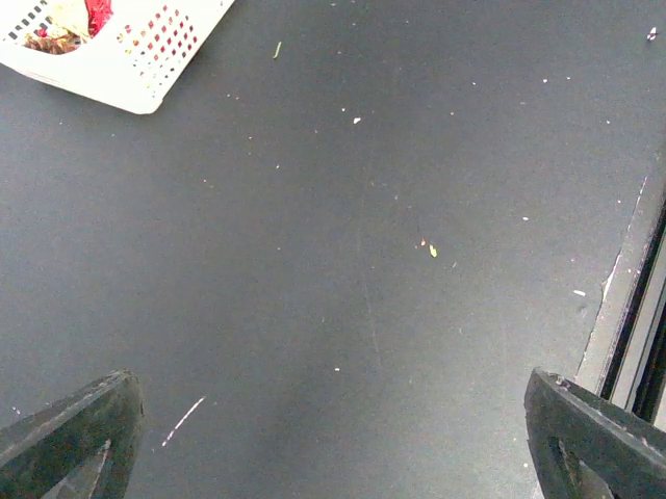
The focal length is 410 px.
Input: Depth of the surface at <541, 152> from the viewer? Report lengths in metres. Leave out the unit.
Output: 0.314
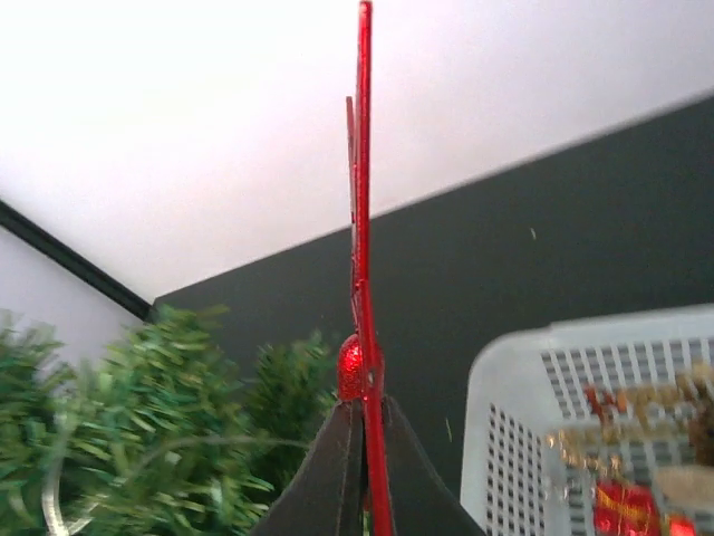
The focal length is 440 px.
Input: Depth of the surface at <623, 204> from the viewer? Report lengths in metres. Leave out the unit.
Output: 0.482
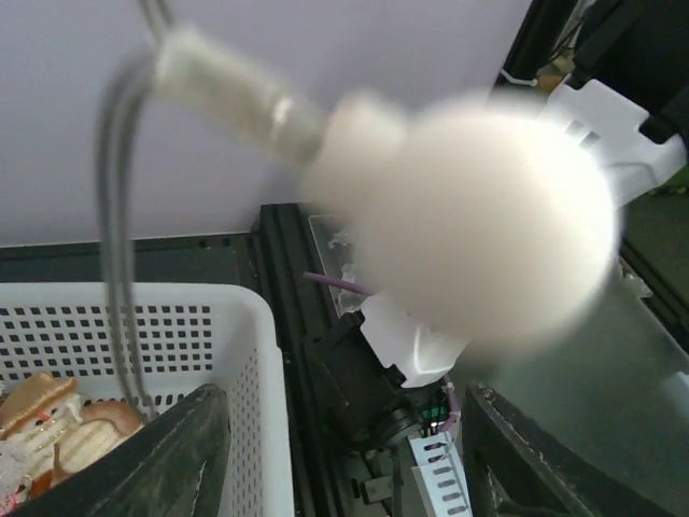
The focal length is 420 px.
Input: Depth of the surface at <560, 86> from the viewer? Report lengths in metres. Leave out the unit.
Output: 0.217
